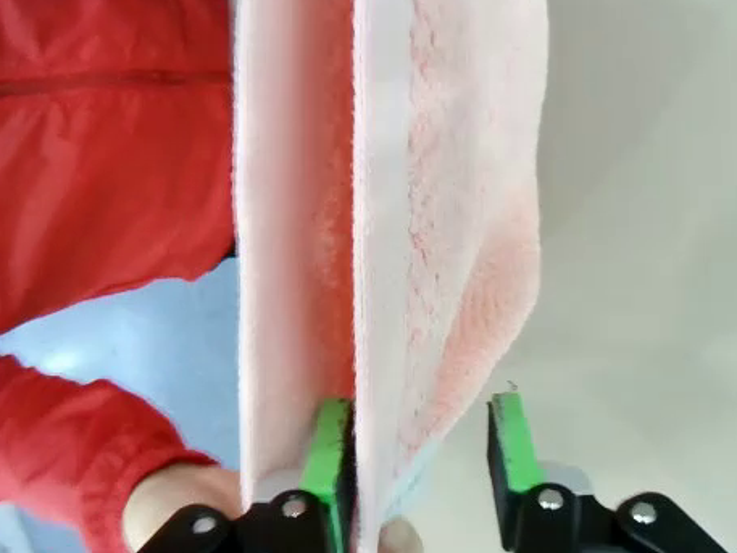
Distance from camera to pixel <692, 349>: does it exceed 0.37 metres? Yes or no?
yes
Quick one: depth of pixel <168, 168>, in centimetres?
54.0 centimetres
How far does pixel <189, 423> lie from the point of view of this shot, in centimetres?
198.7 centimetres
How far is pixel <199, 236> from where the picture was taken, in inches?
25.0 inches
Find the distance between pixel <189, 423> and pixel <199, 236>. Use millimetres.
1534 millimetres
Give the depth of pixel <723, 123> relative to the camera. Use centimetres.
41.6 centimetres
